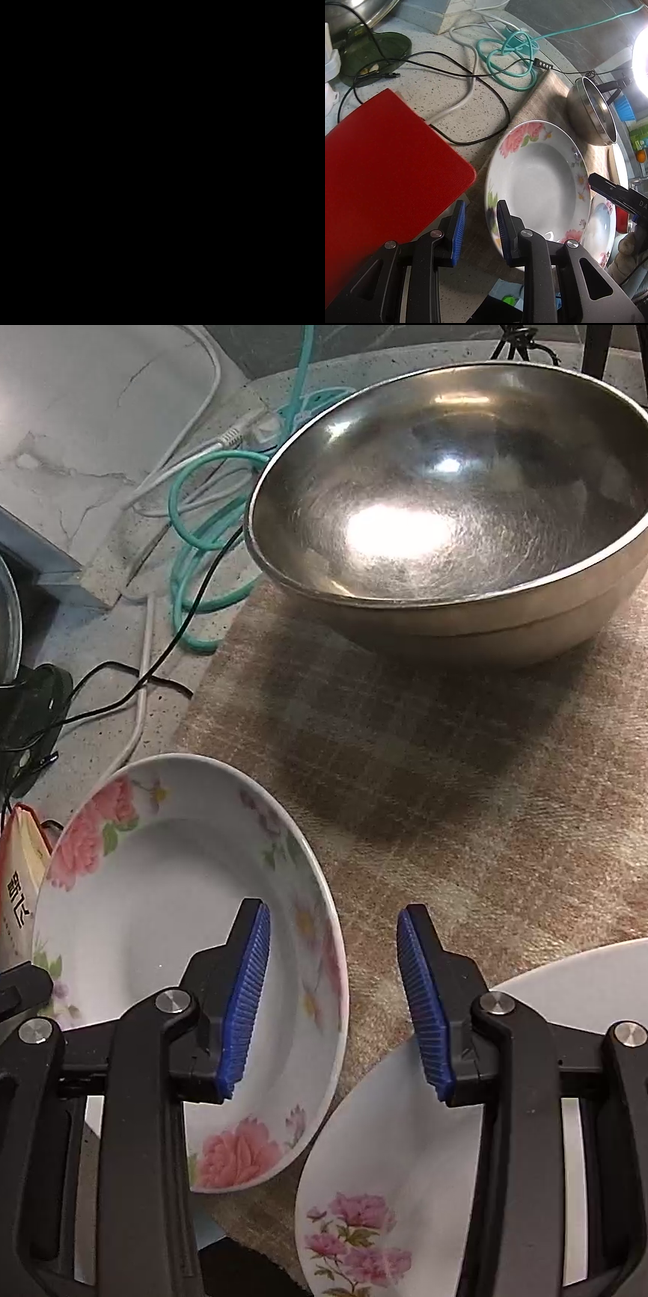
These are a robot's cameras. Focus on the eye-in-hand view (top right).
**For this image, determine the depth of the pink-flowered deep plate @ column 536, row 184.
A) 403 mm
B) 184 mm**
B)

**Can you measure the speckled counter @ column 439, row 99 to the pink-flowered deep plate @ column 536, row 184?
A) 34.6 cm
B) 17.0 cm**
B)

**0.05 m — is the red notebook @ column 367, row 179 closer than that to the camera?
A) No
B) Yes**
A)

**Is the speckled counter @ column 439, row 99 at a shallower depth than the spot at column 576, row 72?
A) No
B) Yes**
B)

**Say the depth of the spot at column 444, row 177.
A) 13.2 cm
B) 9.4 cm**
B)

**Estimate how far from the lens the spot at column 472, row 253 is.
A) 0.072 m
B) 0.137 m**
B)

